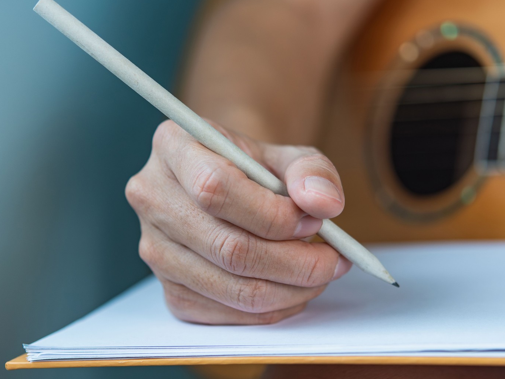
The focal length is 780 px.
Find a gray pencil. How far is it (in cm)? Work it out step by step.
Position in the image: (196, 125)
Edges: (37, 2), (395, 284)
Apparent size = √((395 − 37)² + (284 − 2)²) = 456 px
True size ≈ 16.1 cm
Distance = focal length × true size / apparent size = 780 × 16.1 / 456 = 27.5 cm
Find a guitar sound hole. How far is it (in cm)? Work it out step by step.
Position in the image: (437, 123)
Edges: (415, 194), (458, 52)
Apparent size = √((458 − 415)² + (194 − 52)²) = 148 px
True size ≈ 10.1 cm
Distance = focal length × true size / apparent size = 780 × 10.1 / 148 = 53.2 cm
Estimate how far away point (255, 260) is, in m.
0.285
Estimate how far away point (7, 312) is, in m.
0.410
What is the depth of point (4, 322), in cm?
40.8
